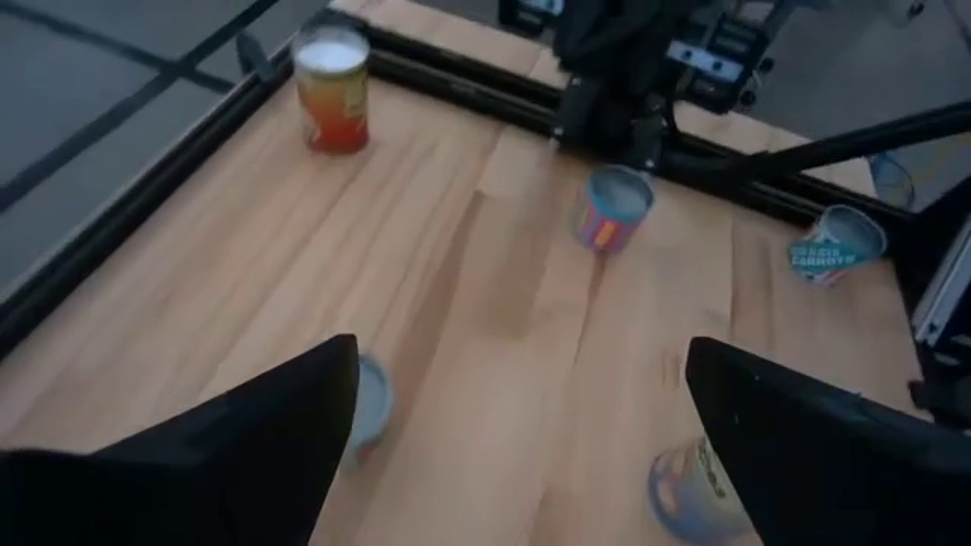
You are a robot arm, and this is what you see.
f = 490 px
- the blue-grey-lidded can seen at (844, 241) camera range: 49.3 centimetres.
- est. length of the blue-grey-lidded can seen at (844, 241): 8.8 centimetres.
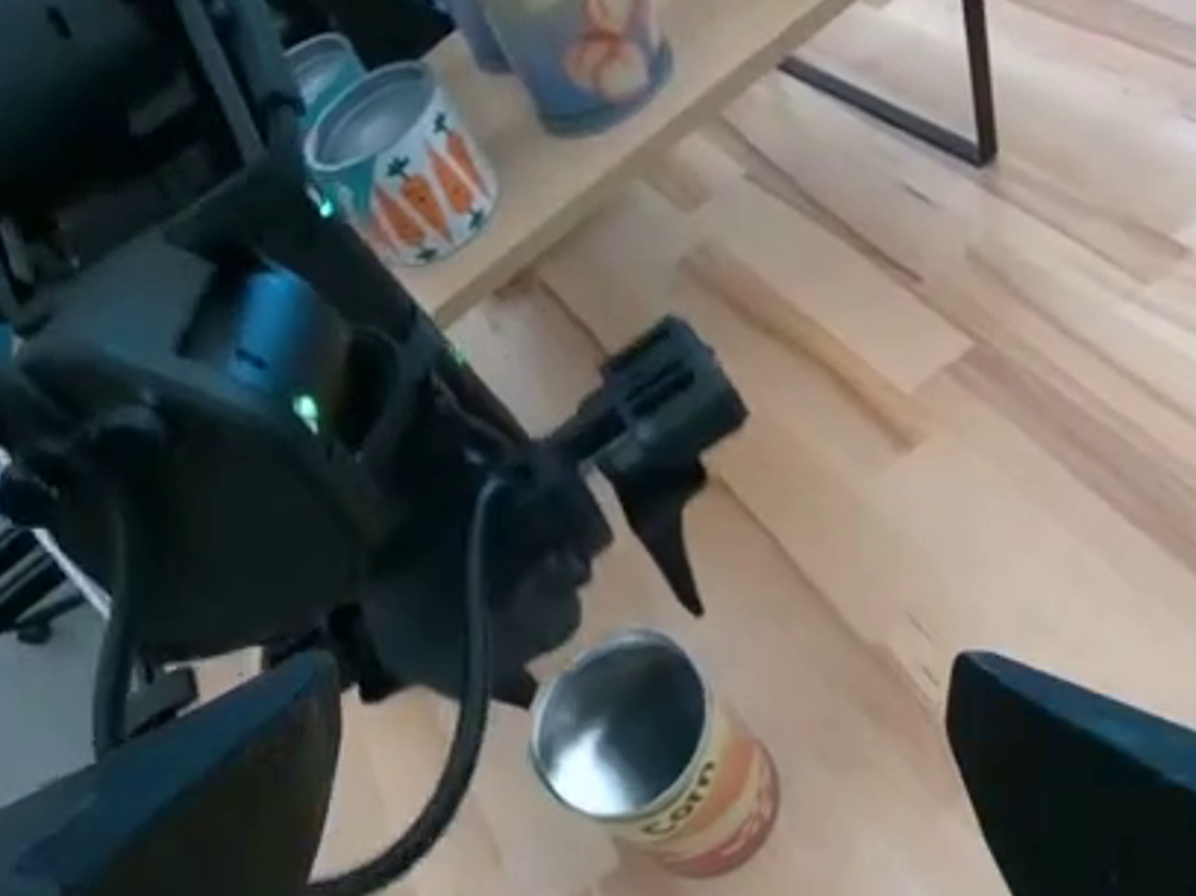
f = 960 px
- the orange can seen at (650, 762) camera range: 32.2 centimetres.
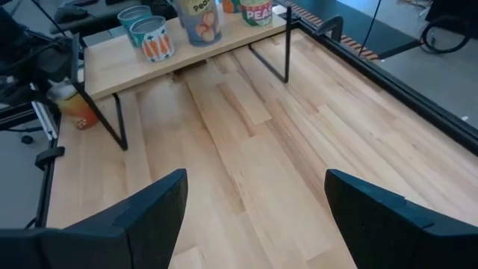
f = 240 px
- the shelf board camera range: 45.4 centimetres.
